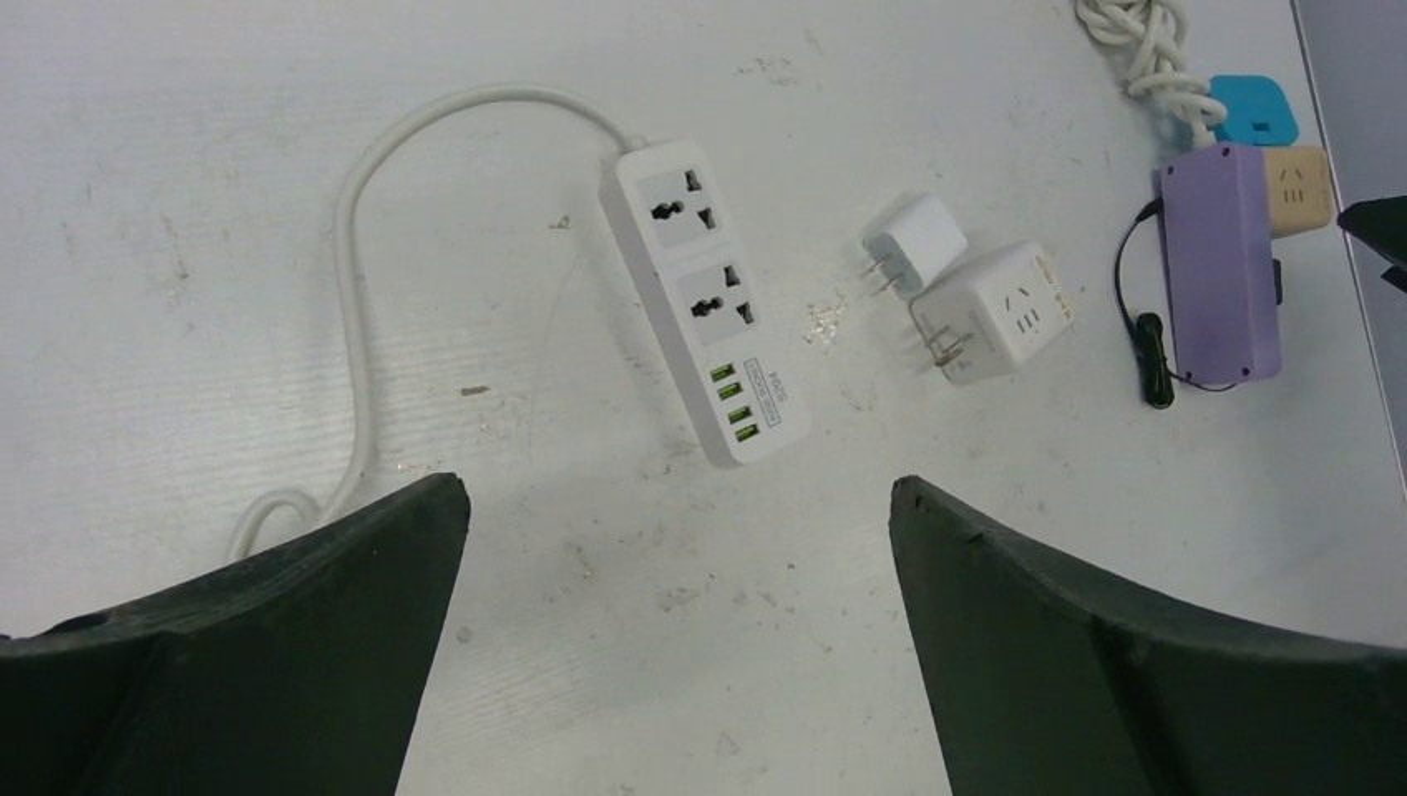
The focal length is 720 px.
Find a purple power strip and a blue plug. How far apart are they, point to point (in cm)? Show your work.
Purple power strip: at (1213, 178), depth ≈ 47.3 cm
Blue plug: at (1258, 123), depth ≈ 49.0 cm
Gap across the image ≈ 6.1 cm
Depth gap = 49.0 - 47.3 = 1.7 cm
Total distance = sqrt(gap across the image^2 + depth gap^2) = sqrt(6.1^2 + 1.7^2) = 6.3 cm
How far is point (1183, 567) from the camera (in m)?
0.491
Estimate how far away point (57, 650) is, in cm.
5.8
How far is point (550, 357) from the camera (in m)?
0.345
